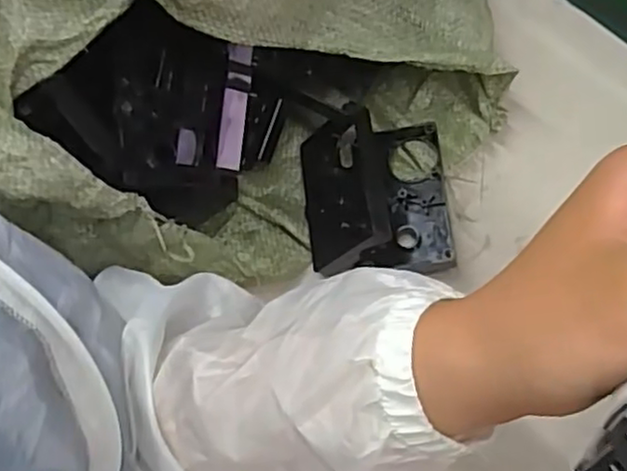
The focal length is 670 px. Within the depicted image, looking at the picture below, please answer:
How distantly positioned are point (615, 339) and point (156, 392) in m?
0.230

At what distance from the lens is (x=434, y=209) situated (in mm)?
441

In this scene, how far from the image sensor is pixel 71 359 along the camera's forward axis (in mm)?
282

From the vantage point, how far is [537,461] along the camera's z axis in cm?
38.3

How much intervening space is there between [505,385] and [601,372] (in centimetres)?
3.6

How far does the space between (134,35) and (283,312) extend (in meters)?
0.222

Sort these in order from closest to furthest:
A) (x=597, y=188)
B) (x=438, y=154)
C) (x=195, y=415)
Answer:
(x=597, y=188) → (x=195, y=415) → (x=438, y=154)

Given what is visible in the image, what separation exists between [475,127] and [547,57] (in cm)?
9.1

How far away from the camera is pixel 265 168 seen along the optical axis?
0.489 meters

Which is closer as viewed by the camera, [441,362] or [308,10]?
[441,362]

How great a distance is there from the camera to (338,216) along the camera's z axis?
0.451m

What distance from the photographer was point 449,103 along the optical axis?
18.95 inches

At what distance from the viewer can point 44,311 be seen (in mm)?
278

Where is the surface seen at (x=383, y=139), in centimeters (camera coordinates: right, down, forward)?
(4.9, -6.7, 46.7)

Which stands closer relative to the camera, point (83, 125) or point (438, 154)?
point (83, 125)

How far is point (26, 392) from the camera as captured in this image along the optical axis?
255 millimetres

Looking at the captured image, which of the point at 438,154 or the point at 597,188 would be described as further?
the point at 438,154

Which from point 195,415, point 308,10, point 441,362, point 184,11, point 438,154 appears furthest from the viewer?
point 438,154

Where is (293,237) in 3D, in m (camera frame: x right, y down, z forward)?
(-0.013, 0.001, 0.456)

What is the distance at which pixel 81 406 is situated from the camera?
284mm

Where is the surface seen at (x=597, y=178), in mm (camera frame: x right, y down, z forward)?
(94, -19, 215)

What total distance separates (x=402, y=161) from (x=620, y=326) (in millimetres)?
295

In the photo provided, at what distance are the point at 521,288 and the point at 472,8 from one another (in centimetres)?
30.1
